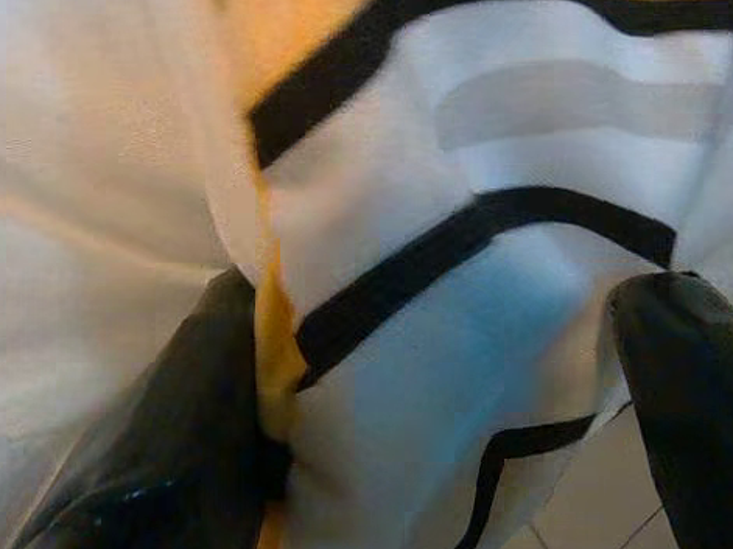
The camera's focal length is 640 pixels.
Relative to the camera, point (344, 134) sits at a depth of 69 mm.
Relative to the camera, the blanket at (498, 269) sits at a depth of 79 mm.
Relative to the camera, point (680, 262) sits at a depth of 111 mm.
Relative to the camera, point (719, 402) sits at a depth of 67 mm.
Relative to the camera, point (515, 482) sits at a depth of 106 mm.
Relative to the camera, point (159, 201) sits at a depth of 92 mm.
